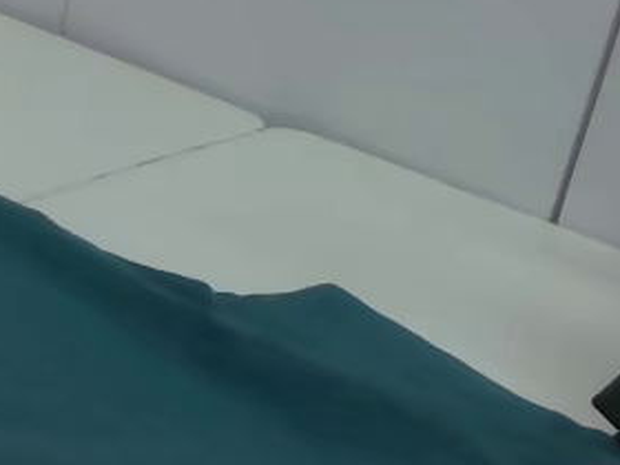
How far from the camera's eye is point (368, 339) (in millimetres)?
596

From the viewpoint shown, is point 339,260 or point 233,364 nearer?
point 233,364

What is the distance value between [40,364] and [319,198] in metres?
0.317

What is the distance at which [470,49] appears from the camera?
0.854 m

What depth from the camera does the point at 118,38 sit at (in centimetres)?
96.0

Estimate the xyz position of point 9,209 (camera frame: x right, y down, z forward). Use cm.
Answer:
(-13.7, -1.0, 60.7)

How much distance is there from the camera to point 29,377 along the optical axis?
19.13 inches

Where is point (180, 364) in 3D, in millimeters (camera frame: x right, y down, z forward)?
(-50, 51, 525)

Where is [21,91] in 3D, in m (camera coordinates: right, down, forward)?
(-0.179, -0.087, 0.821)

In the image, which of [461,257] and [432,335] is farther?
[461,257]

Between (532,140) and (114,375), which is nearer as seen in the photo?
(114,375)

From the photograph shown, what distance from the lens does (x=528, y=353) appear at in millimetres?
651

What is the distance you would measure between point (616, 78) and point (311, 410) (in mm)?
391

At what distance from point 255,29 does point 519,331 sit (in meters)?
0.332

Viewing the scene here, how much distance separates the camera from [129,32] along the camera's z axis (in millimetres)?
956

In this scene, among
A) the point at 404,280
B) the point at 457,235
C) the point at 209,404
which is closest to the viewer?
the point at 209,404

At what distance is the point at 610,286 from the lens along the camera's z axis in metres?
0.774

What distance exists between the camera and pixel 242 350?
538 millimetres

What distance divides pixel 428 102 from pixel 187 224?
0.809 ft

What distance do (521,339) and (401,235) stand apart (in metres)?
0.121

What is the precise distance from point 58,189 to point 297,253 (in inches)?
5.00

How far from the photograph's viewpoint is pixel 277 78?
0.914 metres

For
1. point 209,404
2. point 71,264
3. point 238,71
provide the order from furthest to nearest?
point 238,71 > point 71,264 > point 209,404
